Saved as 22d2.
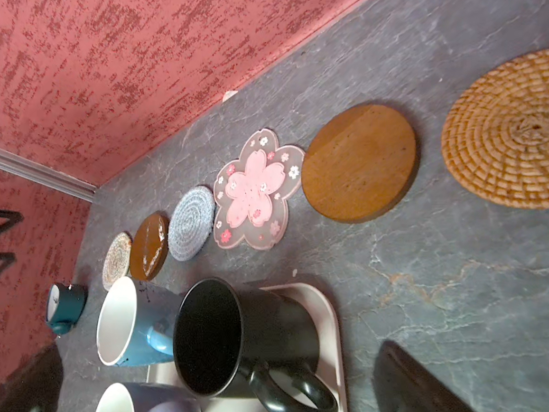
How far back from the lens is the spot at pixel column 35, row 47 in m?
0.424 meters
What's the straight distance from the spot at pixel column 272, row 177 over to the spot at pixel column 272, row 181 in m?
0.005 meters
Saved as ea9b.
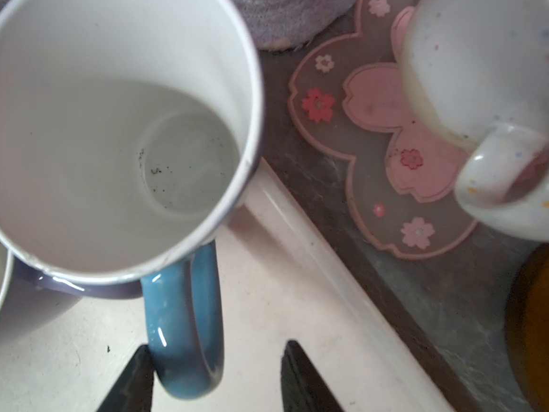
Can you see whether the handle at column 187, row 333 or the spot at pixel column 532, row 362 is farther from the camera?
the spot at pixel column 532, row 362
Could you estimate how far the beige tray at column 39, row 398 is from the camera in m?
0.168 meters
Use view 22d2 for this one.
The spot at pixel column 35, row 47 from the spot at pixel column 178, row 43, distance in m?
0.229 meters
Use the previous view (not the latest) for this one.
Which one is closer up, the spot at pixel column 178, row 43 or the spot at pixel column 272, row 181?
the spot at pixel column 272, row 181
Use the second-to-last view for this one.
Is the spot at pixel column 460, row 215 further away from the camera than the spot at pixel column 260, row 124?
no
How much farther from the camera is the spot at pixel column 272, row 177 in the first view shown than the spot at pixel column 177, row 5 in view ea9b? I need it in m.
0.304 meters
